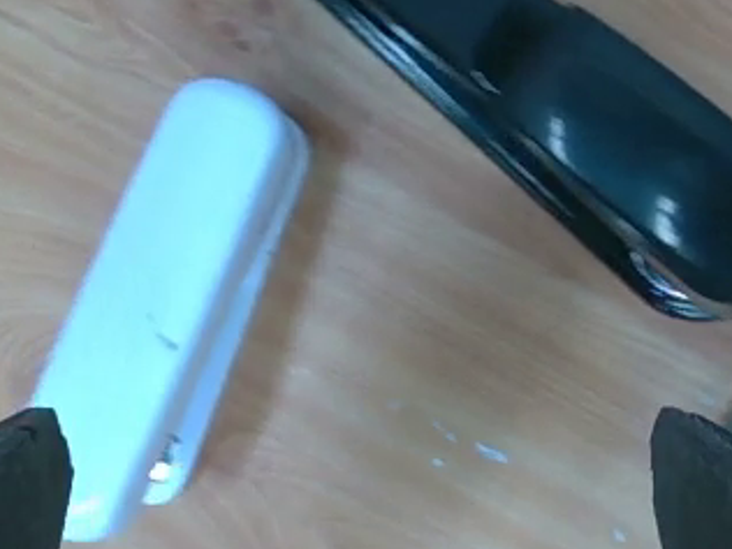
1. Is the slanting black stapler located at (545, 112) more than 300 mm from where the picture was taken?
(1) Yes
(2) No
2
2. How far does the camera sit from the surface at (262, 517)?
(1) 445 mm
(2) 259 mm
2
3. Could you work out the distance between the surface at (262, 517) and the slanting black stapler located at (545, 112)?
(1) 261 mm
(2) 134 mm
2
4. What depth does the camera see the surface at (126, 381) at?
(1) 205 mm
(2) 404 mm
1
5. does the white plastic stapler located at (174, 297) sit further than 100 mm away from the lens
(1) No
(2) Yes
2
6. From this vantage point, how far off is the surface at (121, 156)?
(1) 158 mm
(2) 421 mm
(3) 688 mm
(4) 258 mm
4
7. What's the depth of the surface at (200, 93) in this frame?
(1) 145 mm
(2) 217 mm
2
